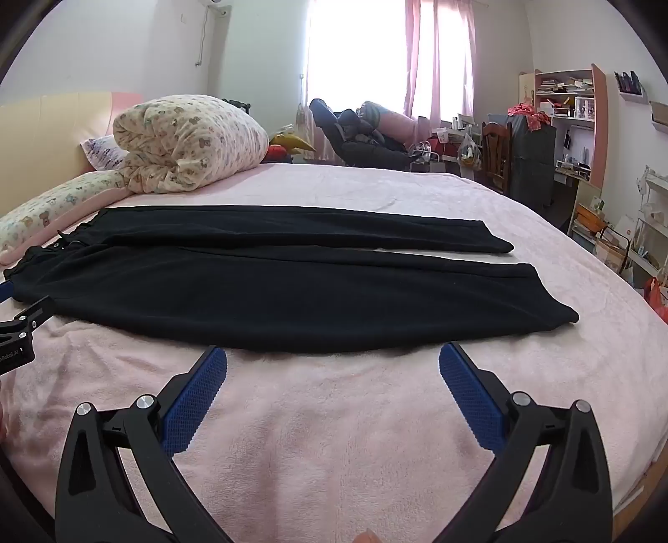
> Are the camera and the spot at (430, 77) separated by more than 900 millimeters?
yes
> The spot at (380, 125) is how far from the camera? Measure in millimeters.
approx. 1571 millimeters
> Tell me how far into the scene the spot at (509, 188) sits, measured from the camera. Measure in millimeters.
approx. 1507 millimeters
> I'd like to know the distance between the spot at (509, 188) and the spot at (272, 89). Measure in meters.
approx. 2.288 meters
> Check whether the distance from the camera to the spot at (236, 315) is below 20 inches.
yes
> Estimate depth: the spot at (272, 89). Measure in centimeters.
approx. 201.1 centimeters
